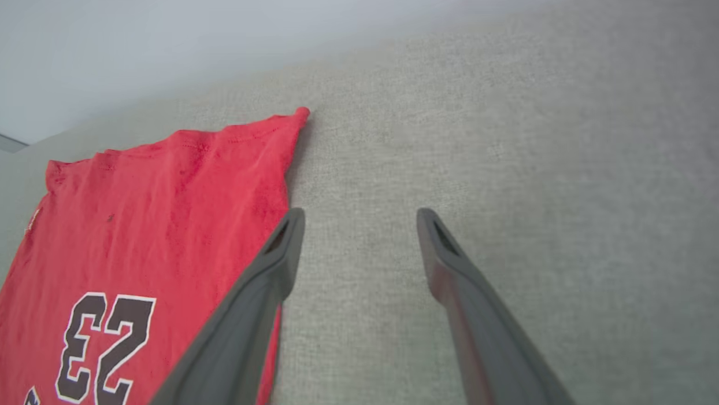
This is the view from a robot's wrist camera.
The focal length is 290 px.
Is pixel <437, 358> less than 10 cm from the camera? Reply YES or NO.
NO.
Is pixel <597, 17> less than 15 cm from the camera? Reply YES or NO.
NO.
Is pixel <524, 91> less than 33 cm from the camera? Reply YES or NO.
YES.
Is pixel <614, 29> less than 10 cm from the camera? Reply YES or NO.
NO.
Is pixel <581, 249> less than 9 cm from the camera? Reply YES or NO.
NO.
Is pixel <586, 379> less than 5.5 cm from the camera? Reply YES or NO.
NO.
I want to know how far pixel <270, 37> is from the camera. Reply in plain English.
I'd estimate 40.1 cm.
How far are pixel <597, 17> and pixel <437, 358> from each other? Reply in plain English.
27.6 cm
